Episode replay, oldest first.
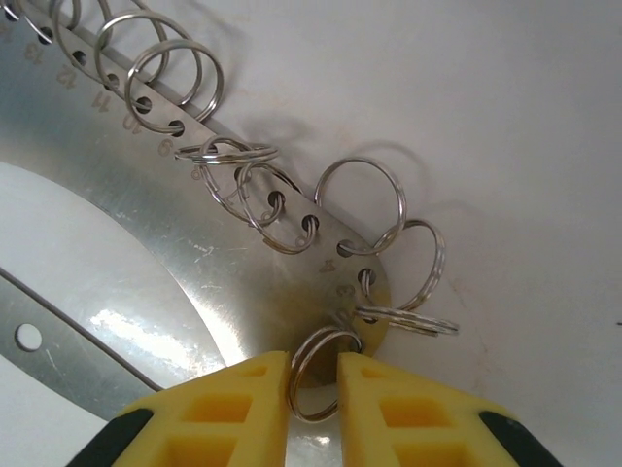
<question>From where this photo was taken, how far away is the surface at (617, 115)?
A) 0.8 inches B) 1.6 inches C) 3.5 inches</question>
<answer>C</answer>
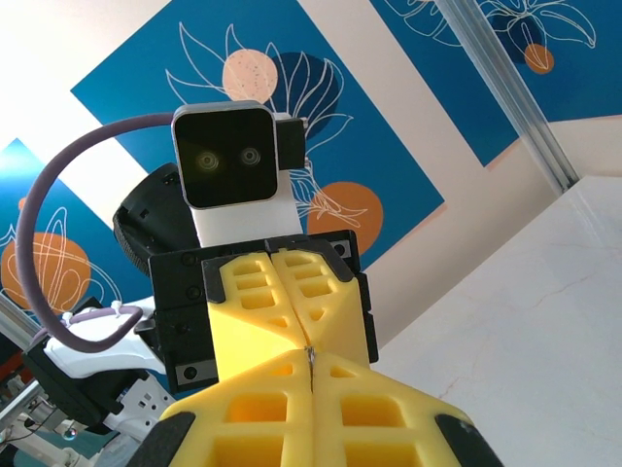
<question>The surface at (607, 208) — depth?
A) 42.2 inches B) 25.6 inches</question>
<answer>B</answer>
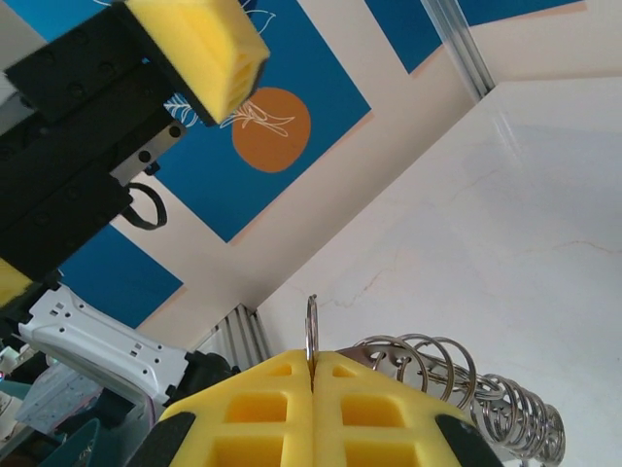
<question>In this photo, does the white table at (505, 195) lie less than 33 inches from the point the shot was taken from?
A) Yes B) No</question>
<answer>A</answer>
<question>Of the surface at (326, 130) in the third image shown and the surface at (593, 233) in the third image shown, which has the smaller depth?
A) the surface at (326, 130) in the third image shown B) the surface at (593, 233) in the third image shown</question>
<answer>B</answer>
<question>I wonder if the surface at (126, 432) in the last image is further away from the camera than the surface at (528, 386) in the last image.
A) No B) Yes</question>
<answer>B</answer>
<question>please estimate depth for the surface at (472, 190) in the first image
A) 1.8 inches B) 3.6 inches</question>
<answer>B</answer>
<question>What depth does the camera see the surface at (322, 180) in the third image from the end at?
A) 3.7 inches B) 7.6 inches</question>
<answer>A</answer>
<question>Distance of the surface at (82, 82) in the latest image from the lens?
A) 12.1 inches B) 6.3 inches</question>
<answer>B</answer>
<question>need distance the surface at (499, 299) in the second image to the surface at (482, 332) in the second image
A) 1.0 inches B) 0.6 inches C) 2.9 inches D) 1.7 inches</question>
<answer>C</answer>
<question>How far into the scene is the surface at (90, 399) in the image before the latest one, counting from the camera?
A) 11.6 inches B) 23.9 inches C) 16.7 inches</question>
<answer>C</answer>
